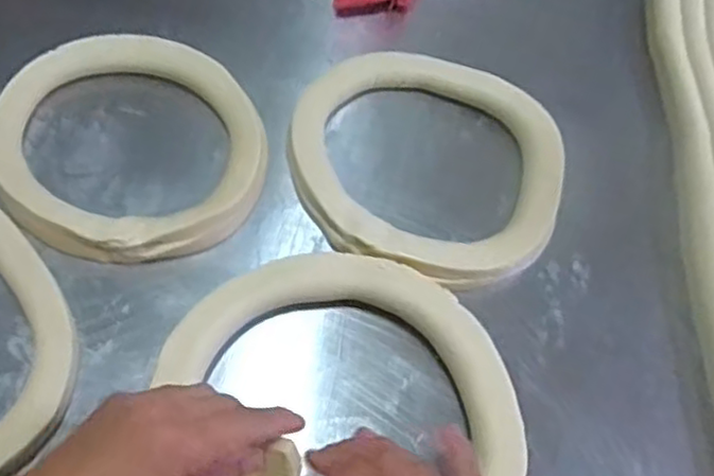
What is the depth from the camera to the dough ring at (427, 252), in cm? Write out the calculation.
Opposite edges: (288, 165), (565, 165)
True size across the view: about 22.2 cm
Size in the image = 565 - 288 = 277 px
Focal length: about 720 px
Depth = focal length * true size / size in the image = 720 * 22.2 / 277 = 57.7 cm
